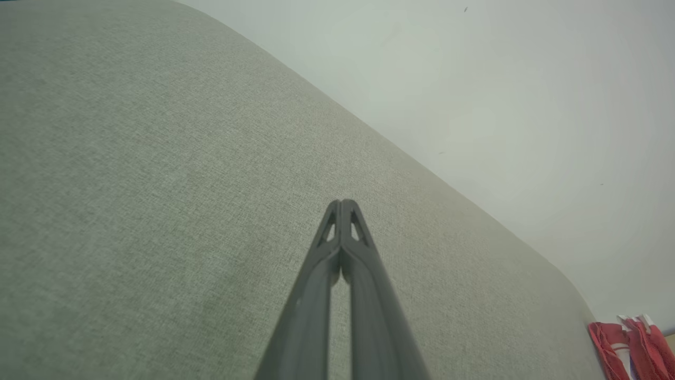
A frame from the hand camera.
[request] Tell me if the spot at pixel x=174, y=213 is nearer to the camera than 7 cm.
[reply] no
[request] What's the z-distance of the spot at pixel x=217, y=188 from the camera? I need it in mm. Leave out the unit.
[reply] 183
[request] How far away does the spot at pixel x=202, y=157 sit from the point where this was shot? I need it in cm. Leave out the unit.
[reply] 19.3
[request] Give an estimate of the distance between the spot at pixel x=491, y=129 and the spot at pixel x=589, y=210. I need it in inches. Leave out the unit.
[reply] 15.7
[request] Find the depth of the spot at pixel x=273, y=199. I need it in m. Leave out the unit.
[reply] 0.203
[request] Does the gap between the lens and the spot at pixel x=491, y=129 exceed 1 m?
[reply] no
